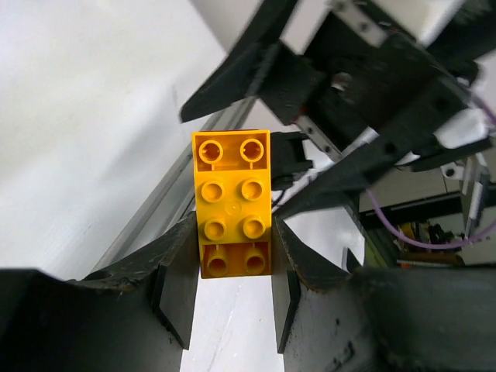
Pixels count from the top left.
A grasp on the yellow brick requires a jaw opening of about 3 centimeters.
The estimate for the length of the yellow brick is 6 centimeters.
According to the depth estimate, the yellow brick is 13 centimeters from the camera.
